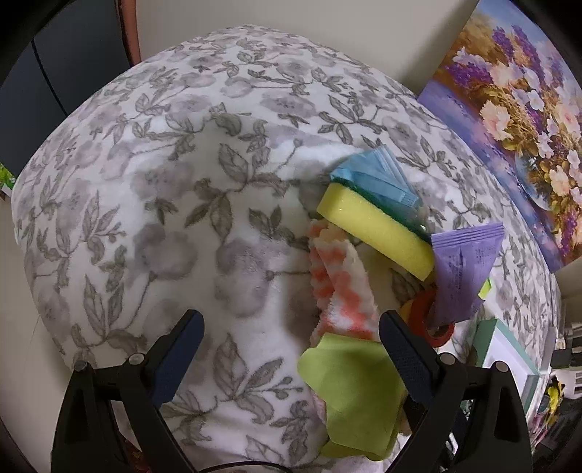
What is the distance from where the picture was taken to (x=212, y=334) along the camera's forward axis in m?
0.16

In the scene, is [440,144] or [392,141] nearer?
[392,141]

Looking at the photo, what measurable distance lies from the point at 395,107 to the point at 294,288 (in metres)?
0.34

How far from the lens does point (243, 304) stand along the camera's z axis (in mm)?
170

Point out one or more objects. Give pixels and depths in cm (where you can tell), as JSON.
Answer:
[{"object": "yellow sponge", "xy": [374, 227], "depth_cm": 13.6}, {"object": "blue packet", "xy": [378, 174], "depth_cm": 18.2}, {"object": "purple pouch", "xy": [462, 269], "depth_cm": 11.6}, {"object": "orange-and-white cloth", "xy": [340, 287]}, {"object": "green cloth", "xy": [353, 392], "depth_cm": 11.3}]

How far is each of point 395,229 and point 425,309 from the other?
0.08 meters

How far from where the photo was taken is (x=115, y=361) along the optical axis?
0.13m

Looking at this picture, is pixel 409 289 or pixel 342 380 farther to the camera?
pixel 409 289

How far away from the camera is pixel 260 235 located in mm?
189

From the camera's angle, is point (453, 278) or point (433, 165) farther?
point (433, 165)

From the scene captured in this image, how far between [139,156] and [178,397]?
247 mm

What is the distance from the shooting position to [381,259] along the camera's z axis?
0.658 feet

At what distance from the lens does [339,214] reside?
13.4 cm

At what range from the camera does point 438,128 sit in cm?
30.1

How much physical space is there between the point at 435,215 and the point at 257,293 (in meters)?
0.23

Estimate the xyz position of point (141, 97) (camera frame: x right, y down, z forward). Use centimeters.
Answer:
(-22.8, -23.5, 22.5)

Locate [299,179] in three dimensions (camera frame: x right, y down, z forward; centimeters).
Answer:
(1.0, -6.9, 21.2)

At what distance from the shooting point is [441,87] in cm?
26.6
